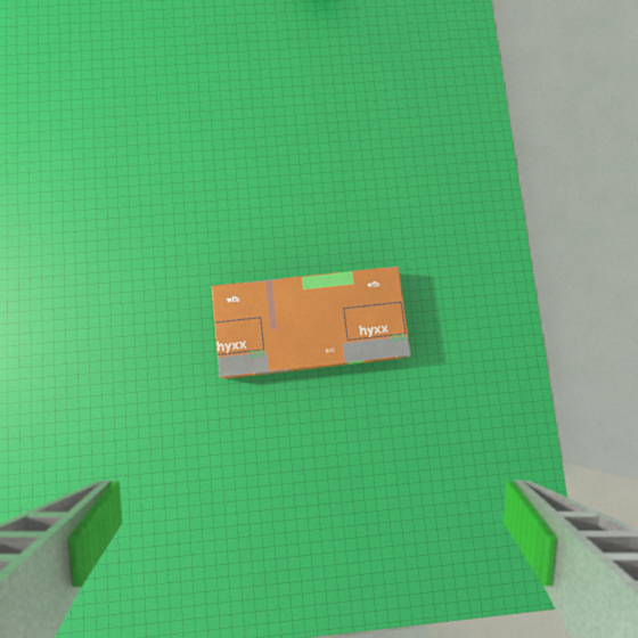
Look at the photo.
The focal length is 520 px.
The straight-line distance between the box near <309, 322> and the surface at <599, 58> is 0.766 meters.
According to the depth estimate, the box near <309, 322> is 0.378 meters from the camera.
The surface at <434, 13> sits 0.446 meters from the camera.
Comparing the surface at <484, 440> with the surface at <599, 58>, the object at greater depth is the surface at <599, 58>.
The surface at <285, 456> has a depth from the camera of 0.387 meters.
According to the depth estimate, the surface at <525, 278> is 0.414 meters from the camera.
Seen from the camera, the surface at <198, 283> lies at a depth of 0.403 meters.
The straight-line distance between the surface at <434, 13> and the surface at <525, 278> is 0.241 meters.
